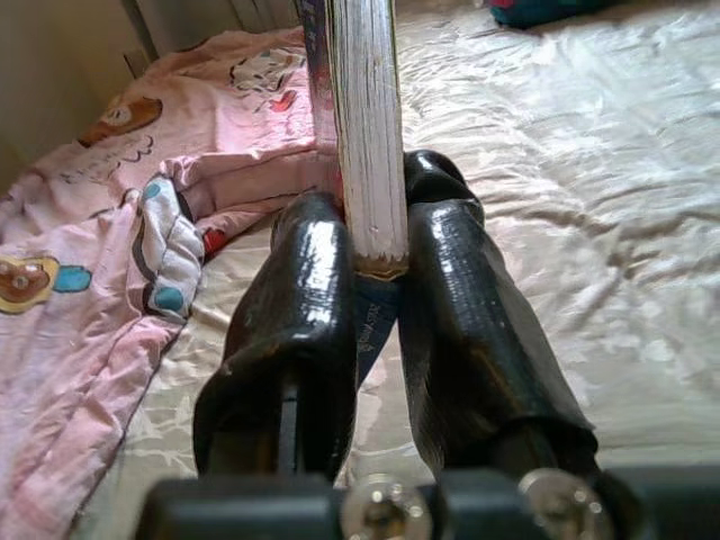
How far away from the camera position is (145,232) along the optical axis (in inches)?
18.79

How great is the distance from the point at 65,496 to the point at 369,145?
36.3cm

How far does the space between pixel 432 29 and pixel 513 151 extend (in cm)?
64.5

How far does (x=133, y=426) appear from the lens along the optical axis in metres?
0.361

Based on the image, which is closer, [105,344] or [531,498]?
[531,498]

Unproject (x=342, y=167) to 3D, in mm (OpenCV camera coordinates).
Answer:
(-2, -16, 73)

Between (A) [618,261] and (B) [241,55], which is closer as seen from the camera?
(A) [618,261]

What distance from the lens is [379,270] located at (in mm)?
73

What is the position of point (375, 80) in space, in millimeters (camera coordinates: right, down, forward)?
(3, -30, 72)

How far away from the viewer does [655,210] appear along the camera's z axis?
0.453 m

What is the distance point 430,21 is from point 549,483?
127.3 centimetres

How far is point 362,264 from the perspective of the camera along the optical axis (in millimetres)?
73

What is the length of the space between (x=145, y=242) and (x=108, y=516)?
0.261m

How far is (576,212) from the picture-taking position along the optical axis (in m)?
0.475

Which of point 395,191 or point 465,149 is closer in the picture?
point 395,191

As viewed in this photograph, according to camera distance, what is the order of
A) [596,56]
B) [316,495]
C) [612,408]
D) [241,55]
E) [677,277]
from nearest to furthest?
1. [316,495]
2. [612,408]
3. [677,277]
4. [596,56]
5. [241,55]

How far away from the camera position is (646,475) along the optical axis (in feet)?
0.175

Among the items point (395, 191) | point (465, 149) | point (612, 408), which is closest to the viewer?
point (395, 191)

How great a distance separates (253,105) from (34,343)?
0.599 m

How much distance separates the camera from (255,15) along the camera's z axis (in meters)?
1.334

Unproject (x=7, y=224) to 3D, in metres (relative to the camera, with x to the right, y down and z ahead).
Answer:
(-0.501, -0.062, 0.641)

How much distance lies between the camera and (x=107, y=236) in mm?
498

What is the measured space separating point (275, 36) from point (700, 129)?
97.6cm
